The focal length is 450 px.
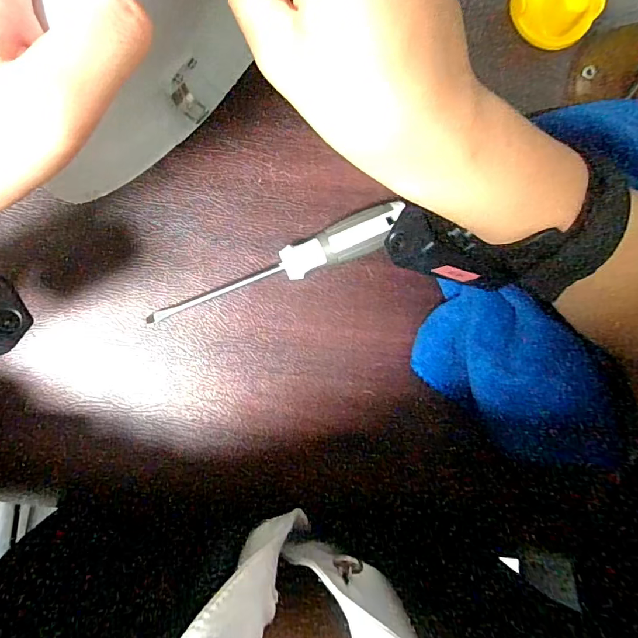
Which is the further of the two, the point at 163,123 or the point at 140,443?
the point at 140,443

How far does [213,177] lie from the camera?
301 mm

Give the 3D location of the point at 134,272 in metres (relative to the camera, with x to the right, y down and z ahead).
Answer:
(-0.131, -0.033, 0.300)

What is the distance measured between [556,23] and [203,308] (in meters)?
0.302

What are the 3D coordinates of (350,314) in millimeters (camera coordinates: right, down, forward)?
(18, -6, 325)

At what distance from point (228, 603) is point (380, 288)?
205 millimetres

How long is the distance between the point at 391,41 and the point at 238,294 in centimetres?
20.2

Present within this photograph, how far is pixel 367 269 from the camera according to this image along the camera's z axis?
324 millimetres

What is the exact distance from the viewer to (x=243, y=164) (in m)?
0.304

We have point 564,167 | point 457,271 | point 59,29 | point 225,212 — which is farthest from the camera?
point 225,212

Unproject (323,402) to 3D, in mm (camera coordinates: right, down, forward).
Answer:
(-1, 53, 328)

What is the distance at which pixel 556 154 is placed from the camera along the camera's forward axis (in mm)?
200

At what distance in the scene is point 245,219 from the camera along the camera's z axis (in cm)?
30.8

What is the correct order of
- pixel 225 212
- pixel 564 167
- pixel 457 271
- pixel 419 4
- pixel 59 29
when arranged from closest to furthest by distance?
pixel 59 29
pixel 419 4
pixel 564 167
pixel 457 271
pixel 225 212

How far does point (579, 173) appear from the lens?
202 mm

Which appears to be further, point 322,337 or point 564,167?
point 322,337

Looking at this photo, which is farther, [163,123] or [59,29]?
[163,123]

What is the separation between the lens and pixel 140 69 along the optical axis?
0.821ft

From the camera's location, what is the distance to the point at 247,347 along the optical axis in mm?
316

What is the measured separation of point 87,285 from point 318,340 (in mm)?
165

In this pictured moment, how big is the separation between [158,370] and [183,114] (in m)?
0.177

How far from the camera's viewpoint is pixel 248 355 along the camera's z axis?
0.316 metres
